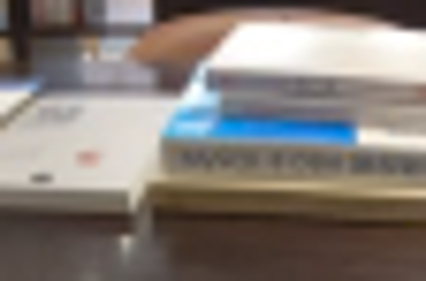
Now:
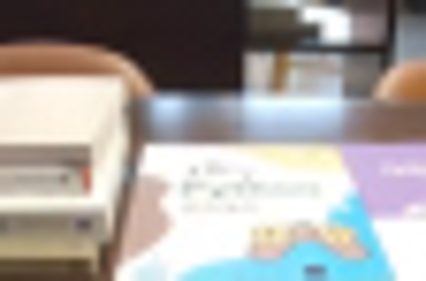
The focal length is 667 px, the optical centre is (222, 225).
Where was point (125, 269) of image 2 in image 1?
out of view
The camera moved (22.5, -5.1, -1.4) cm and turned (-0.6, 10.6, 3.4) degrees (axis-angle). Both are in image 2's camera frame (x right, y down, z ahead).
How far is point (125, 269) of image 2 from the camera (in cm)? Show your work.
In image 1: out of view, so can't triangulate
Depth ≈ 47.2 cm
